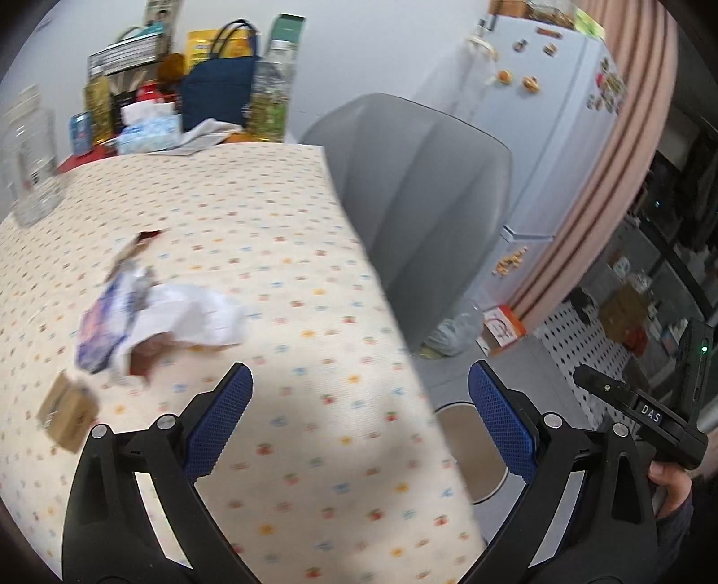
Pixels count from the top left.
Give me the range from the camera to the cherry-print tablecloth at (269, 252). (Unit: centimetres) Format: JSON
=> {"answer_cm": 27}
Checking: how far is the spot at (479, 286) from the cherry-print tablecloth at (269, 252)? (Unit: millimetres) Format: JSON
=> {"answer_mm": 970}
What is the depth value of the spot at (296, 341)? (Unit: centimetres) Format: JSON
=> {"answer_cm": 20}
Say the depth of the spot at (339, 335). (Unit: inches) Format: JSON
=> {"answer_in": 9}
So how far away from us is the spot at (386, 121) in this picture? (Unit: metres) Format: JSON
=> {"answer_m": 0.53}
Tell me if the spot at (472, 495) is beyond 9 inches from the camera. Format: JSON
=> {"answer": true}
